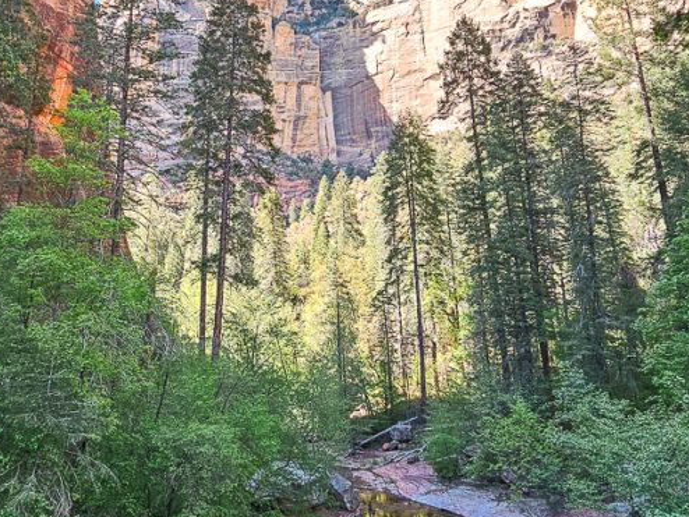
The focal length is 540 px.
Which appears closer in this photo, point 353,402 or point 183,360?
point 183,360

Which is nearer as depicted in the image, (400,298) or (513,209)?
(513,209)

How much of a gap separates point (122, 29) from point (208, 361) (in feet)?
34.3

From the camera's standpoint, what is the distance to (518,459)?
761 inches

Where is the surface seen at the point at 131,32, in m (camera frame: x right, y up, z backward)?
(-6.57, 6.93, -15.06)

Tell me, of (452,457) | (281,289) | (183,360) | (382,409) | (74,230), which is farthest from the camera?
(281,289)

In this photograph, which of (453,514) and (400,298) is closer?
(453,514)

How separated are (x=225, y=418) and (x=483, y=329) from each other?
22456mm

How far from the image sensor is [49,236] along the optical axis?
821cm

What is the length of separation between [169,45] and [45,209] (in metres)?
8.54

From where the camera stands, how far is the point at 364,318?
135ft

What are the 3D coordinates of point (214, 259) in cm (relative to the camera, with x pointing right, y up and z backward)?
(-439, 4, -1705)

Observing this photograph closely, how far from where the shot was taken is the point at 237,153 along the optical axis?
727 inches

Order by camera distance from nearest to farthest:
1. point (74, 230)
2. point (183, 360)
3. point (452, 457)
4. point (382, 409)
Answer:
point (74, 230)
point (183, 360)
point (452, 457)
point (382, 409)

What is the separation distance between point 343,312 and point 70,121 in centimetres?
2895

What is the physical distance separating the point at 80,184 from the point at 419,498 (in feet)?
51.8

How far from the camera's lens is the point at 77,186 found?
1158 cm

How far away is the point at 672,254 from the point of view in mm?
17474

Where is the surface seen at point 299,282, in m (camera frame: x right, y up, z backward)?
(-4.52, -1.80, -47.49)

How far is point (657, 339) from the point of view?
17.7 m

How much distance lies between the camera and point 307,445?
56.9ft

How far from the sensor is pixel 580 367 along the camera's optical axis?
78.1 feet

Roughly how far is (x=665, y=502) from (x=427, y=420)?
17.8 meters
